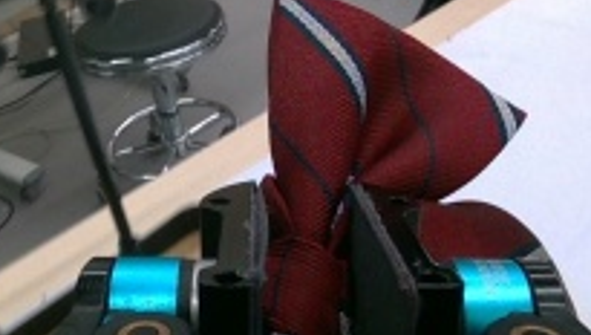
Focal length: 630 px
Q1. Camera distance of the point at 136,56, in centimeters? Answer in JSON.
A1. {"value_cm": 115.0}

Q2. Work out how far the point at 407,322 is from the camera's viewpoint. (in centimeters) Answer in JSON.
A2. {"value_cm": 7.6}

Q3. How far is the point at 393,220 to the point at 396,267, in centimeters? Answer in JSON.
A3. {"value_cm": 1.5}

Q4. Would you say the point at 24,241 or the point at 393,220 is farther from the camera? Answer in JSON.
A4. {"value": "point at 24,241"}

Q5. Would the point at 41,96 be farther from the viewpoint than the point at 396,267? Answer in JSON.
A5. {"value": true}

